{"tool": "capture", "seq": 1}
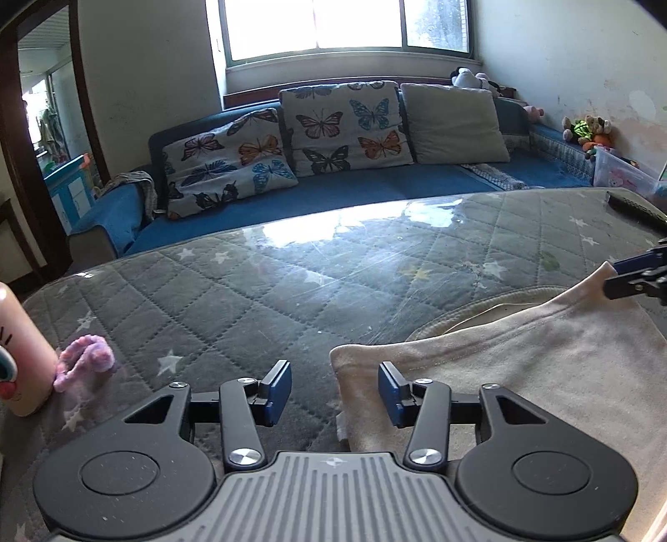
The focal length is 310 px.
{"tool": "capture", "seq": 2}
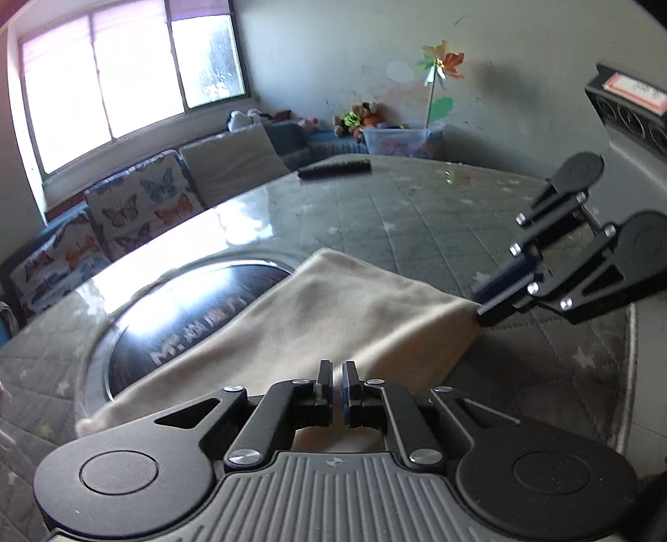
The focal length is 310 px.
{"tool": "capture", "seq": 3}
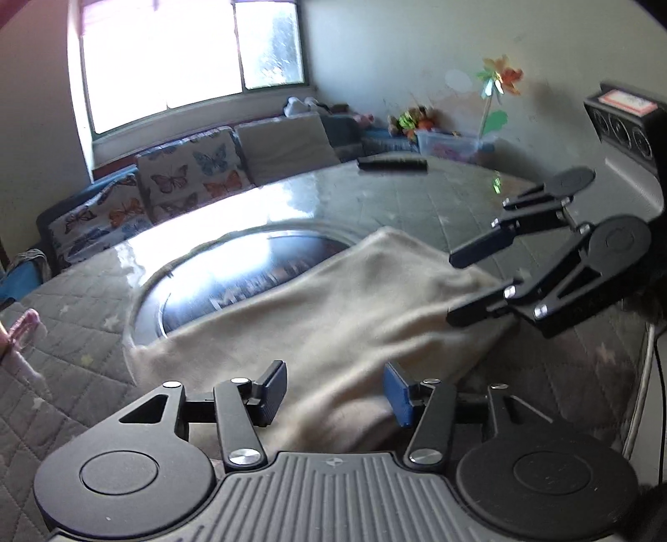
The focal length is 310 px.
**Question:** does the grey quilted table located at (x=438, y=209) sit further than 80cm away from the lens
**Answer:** No

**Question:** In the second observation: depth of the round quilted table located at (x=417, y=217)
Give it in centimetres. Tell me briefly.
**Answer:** Estimated at 40cm.

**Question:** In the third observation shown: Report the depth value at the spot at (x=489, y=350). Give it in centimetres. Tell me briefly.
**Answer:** I'd estimate 21cm.

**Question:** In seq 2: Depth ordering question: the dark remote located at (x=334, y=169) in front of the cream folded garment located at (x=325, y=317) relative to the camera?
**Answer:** No

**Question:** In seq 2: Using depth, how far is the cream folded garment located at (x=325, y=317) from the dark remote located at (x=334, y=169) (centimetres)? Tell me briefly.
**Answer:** Around 50cm.

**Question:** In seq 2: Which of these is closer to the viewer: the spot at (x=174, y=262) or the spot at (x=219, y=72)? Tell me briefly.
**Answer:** The spot at (x=174, y=262) is in front.

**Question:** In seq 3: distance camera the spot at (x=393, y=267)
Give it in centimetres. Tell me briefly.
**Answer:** Maybe 27cm.

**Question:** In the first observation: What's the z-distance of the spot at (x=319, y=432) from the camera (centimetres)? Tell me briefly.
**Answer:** Maybe 16cm.

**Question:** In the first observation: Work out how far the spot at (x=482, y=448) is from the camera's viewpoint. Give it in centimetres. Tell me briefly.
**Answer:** About 6cm from the camera.

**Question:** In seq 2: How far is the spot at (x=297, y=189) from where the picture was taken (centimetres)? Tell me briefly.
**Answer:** 58cm.

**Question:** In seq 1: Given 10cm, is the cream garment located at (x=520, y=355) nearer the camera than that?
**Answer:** No

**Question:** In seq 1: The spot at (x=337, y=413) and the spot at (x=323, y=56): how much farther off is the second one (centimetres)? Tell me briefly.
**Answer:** It's 158cm farther away.

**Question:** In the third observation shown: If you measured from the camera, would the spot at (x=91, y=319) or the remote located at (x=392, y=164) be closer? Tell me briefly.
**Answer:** The closer one is the spot at (x=91, y=319).

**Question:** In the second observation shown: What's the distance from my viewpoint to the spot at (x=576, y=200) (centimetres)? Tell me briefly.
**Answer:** That's 15cm.

